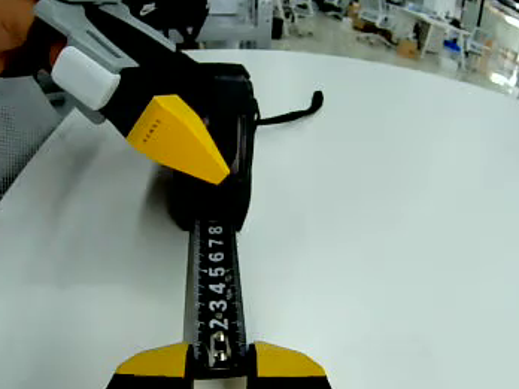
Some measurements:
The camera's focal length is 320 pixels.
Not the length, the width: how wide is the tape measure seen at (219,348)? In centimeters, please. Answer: about 2.2 cm
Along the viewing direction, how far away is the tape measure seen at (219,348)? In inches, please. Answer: about 4.6 in
